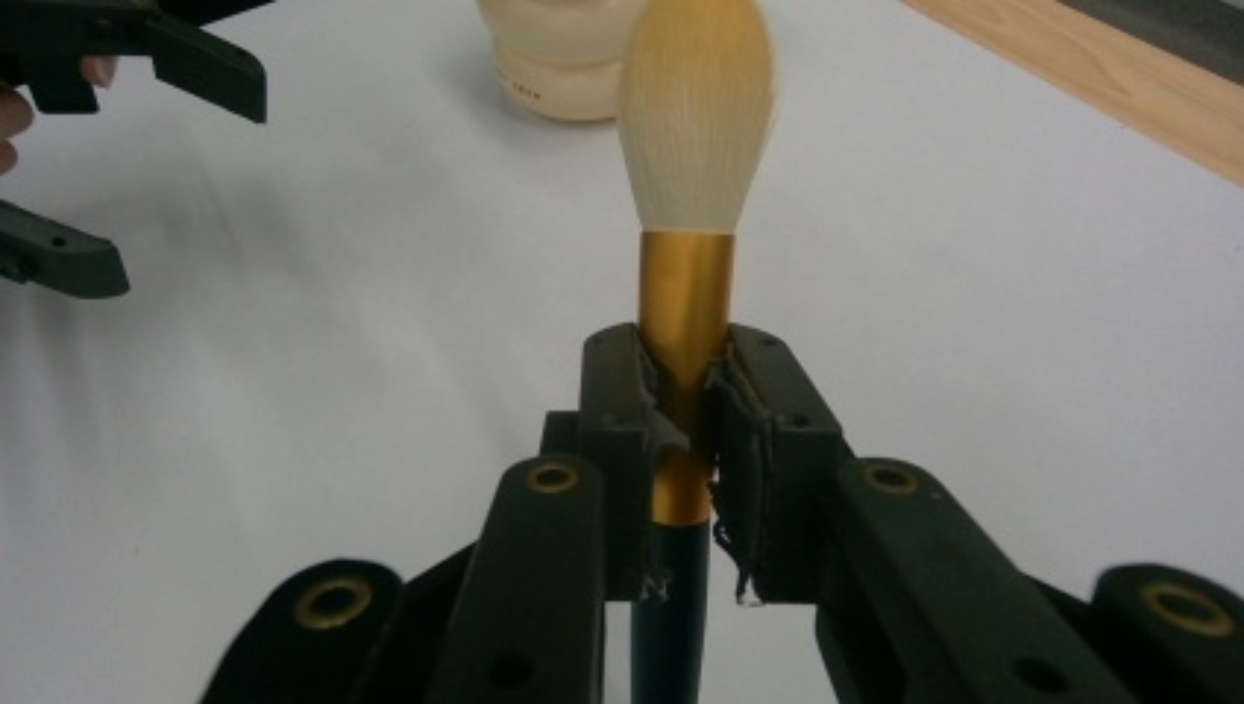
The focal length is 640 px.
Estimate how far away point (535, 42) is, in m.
0.289
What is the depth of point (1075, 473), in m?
0.207
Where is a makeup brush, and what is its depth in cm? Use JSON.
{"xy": [696, 66], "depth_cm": 8.0}
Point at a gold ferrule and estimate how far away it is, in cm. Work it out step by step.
Location: (685, 256)
Endpoints: (686, 233), (686, 523)
Span in pixels = 523 - 233 = 290 px
True span ≈ 4.0 cm
Distance = focal length × true span / span in pixels = 640 × 4.0 / 290 = 8.8 cm
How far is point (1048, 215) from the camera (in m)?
0.267
